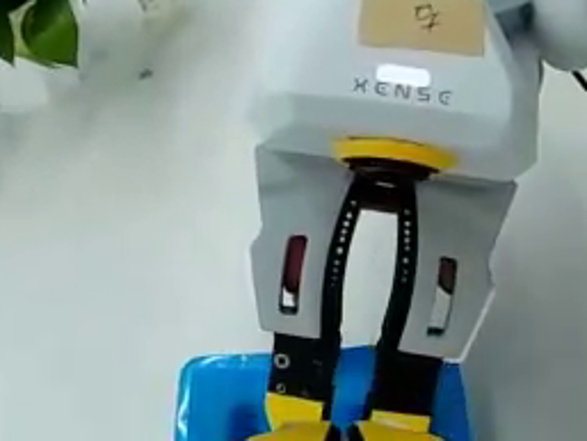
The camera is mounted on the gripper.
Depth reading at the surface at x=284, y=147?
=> About 113 millimeters
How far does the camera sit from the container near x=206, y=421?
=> About 204 millimeters
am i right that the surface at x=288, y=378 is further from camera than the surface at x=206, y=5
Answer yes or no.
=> No
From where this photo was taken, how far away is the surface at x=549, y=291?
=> About 259 millimeters
